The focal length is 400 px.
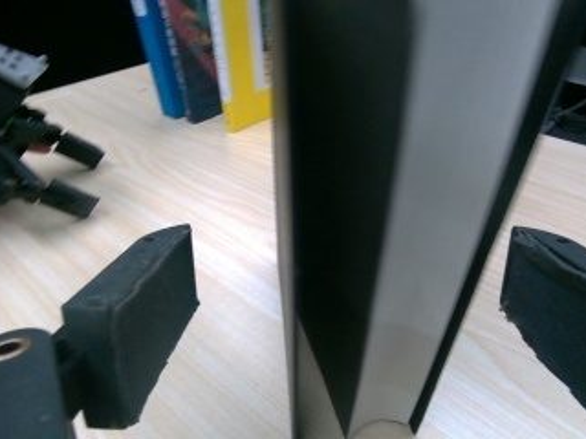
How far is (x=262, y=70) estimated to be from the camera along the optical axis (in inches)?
18.79

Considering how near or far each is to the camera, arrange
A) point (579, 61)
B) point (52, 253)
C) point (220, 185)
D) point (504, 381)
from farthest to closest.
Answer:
point (579, 61)
point (220, 185)
point (52, 253)
point (504, 381)

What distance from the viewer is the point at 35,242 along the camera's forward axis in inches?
13.27

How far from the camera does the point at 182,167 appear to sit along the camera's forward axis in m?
0.429

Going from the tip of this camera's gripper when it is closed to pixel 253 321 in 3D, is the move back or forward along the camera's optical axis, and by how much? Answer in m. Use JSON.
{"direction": "forward", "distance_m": 0.155}

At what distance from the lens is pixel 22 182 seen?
315 millimetres

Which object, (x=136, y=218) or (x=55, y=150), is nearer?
(x=136, y=218)

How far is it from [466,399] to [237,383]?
0.131 m

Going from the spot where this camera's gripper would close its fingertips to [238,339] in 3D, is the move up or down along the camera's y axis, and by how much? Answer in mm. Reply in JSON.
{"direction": "down", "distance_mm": 68}

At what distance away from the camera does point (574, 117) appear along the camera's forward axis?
6.118 feet

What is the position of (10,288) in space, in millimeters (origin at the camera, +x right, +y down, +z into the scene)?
(-206, 50, 297)

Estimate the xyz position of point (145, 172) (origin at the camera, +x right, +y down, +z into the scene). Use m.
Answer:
(-0.153, -0.049, 0.421)

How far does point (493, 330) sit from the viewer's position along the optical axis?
0.840 ft

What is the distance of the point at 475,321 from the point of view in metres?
0.262

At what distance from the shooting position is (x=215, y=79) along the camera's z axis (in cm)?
50.3

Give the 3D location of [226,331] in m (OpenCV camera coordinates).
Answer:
(-0.043, 0.073, 0.261)

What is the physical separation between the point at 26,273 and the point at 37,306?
1.60 inches

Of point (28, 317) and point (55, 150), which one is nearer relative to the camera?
point (28, 317)

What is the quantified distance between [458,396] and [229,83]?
15.12 inches

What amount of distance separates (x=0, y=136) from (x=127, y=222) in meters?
0.116

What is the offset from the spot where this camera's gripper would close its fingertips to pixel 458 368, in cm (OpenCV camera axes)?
(8.6, 8.2, 12.3)

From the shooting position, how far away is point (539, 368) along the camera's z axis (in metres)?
0.233

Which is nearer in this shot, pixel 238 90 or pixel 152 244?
pixel 152 244

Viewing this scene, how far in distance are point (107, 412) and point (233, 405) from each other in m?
0.168

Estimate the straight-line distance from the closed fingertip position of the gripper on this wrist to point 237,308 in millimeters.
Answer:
180

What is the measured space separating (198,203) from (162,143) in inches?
5.50

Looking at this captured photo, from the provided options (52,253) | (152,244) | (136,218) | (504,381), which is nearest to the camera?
(152,244)
